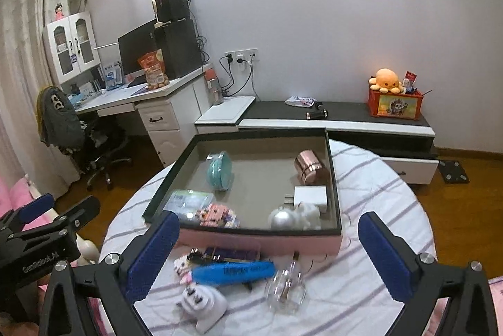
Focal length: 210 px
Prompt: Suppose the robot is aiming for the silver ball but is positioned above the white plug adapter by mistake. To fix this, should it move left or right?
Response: right

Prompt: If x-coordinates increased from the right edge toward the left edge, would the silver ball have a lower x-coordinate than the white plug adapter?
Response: yes

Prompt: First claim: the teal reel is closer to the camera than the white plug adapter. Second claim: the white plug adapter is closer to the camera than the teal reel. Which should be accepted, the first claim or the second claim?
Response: the second claim

